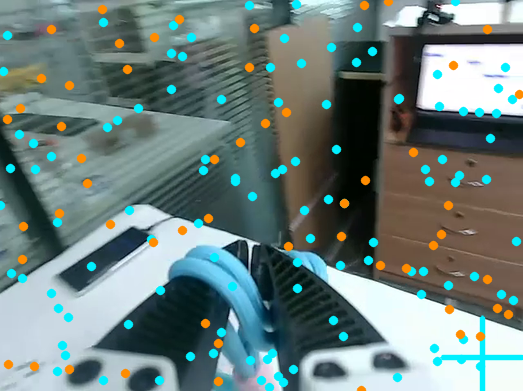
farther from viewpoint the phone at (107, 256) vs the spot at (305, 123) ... The spot at (305, 123)
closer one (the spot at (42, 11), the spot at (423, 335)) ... The spot at (423, 335)
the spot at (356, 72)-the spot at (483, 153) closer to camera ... The spot at (483, 153)
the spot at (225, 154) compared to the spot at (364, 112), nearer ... The spot at (225, 154)
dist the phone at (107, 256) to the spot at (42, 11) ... 41.8 cm
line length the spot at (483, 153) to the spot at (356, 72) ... 57.0 cm
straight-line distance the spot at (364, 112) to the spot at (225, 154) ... 83.4 cm
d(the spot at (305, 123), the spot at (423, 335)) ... 92.0 cm
